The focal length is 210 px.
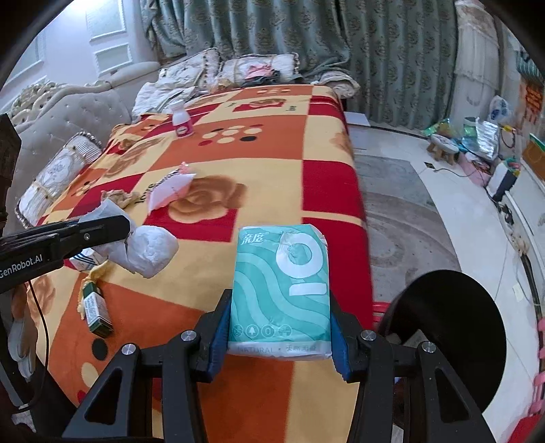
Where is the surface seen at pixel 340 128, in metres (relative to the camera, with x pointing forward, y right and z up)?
(0.421, 0.154, 0.264)

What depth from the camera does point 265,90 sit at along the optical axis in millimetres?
756

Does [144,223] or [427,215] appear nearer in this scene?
[144,223]

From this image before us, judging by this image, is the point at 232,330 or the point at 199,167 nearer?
the point at 232,330

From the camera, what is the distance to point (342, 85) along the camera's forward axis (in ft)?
2.980

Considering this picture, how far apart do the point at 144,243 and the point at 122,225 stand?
1.00 inches

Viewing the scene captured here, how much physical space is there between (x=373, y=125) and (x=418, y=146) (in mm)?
480

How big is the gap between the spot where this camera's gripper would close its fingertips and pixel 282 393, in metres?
0.082

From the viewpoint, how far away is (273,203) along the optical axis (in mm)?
265

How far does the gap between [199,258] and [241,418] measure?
0.551 ft

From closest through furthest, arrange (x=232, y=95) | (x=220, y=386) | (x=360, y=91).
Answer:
(x=220, y=386)
(x=232, y=95)
(x=360, y=91)

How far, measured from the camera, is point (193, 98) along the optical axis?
131.6cm

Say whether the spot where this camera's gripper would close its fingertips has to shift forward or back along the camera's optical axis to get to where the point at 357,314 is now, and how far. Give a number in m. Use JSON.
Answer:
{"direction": "forward", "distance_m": 0.042}

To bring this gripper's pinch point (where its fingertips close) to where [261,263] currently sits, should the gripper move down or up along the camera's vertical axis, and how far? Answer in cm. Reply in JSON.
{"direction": "up", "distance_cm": 2.6}

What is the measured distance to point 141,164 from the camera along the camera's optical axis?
41.5 centimetres

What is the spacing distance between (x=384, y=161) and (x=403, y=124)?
0.961 metres

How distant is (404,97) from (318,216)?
2.106 m

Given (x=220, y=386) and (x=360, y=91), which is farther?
(x=360, y=91)

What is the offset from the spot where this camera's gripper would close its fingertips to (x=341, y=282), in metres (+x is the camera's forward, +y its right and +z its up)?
(0.061, 0.063, -0.002)

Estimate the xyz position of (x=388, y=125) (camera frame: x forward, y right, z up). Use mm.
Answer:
(1603, 1111, 1139)

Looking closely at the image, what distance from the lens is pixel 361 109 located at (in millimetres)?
1556

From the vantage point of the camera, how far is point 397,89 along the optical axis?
1310 mm

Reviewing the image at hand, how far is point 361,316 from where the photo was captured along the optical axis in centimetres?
17.0

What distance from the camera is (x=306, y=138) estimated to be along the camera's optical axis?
37.9 centimetres

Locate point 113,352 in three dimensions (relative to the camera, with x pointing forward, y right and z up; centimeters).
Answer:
(15.4, -17.4, -11.9)

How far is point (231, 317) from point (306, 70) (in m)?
1.836

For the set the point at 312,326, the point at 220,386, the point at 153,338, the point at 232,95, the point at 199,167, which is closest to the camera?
the point at 312,326
